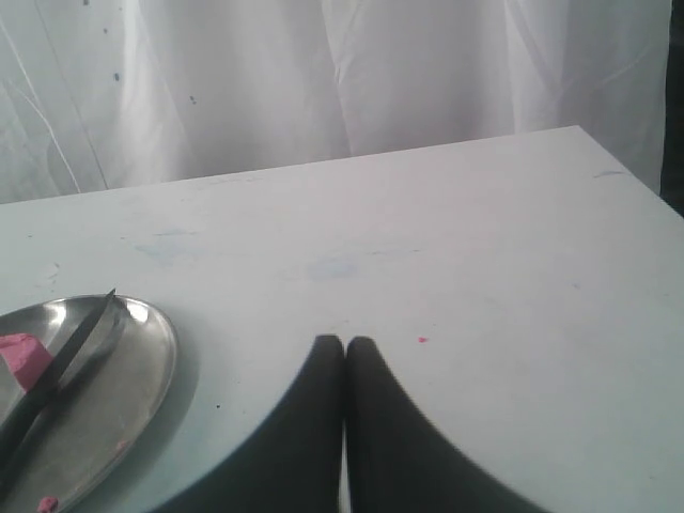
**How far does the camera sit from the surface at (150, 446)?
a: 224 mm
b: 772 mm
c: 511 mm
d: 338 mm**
d

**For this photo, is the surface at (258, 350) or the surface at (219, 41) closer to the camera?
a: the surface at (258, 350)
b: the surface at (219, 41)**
a

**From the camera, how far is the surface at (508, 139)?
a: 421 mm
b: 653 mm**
b

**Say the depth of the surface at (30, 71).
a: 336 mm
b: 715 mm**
b

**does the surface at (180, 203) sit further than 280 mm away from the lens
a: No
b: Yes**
b

